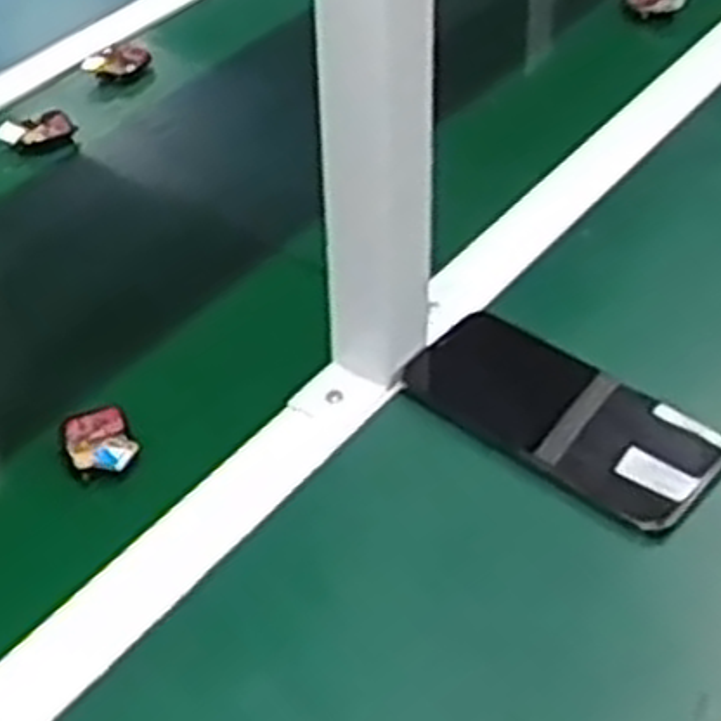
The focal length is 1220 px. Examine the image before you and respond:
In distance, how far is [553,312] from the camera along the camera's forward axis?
76.5 cm

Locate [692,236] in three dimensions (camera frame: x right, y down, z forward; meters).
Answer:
(0.192, -0.074, 0.743)

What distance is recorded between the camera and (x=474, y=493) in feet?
2.065

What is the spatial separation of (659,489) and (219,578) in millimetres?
216

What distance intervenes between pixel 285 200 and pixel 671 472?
13.35 inches

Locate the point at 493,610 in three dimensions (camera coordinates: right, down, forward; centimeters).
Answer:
(5.8, 11.1, 58.1)

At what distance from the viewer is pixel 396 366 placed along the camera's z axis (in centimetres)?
67.2

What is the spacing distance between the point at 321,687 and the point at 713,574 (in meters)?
0.187

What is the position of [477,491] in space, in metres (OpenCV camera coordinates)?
(0.056, 0.063, 0.631)

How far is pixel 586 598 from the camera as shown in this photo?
0.585 metres

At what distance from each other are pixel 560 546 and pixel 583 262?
0.209 meters

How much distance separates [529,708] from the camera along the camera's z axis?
1.790 ft

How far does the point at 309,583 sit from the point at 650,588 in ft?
0.505

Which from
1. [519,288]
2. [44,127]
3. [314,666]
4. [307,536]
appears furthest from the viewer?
[44,127]

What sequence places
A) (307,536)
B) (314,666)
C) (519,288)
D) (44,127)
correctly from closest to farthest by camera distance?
(314,666) < (307,536) < (519,288) < (44,127)

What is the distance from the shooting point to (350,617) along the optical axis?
58.0cm

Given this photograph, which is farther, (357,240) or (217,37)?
(217,37)

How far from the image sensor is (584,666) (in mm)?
562

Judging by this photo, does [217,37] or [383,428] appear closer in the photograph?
[383,428]

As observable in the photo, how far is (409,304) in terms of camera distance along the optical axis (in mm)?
656

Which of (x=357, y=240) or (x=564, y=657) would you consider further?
(x=357, y=240)

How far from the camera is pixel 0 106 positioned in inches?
36.03

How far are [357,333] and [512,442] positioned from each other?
0.319 feet
